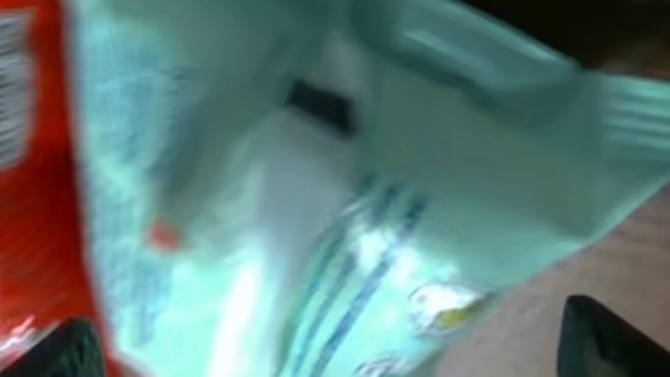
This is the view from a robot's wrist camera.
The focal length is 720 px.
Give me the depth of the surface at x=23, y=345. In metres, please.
0.129
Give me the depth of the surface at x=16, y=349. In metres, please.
0.130
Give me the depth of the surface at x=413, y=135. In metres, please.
0.083
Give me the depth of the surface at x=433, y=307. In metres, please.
0.092
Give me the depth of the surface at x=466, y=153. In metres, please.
0.084
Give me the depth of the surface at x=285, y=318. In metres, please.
0.102
